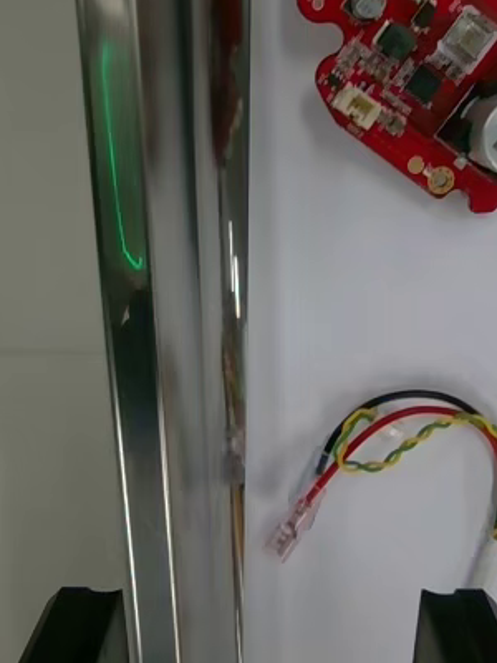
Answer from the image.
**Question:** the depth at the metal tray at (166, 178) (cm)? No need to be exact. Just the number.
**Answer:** 13

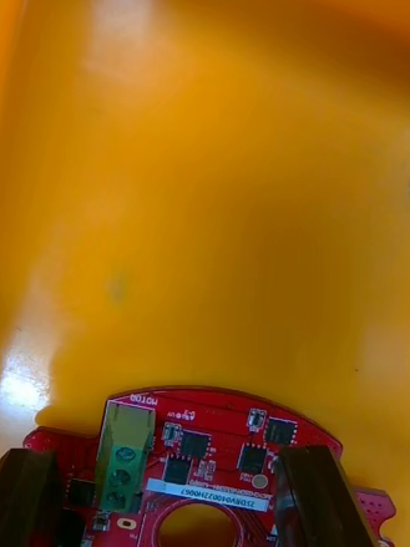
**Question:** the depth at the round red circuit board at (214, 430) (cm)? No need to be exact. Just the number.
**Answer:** 11

